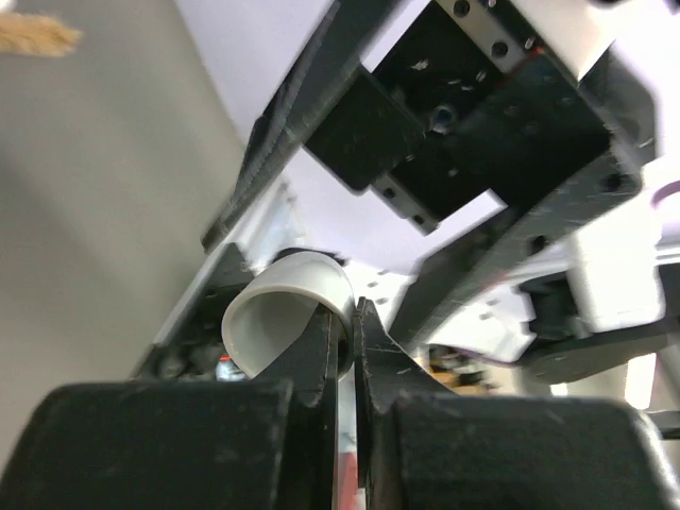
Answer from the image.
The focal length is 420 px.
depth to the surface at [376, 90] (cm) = 14.8
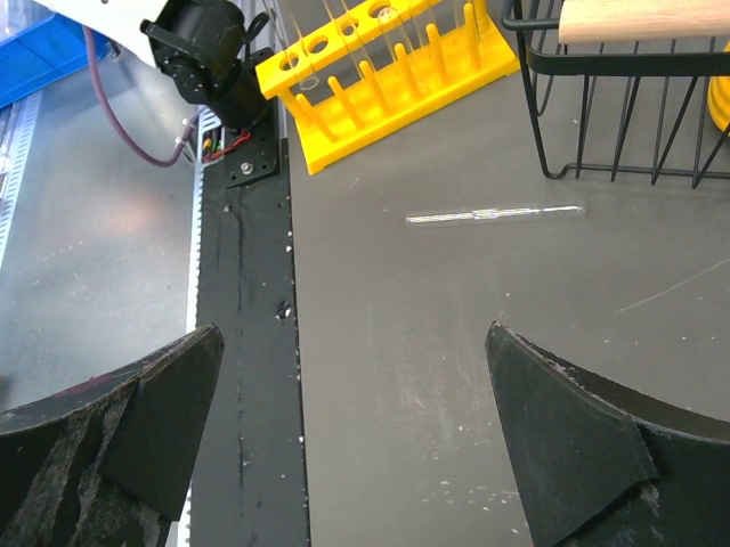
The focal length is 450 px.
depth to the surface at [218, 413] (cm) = 41.8
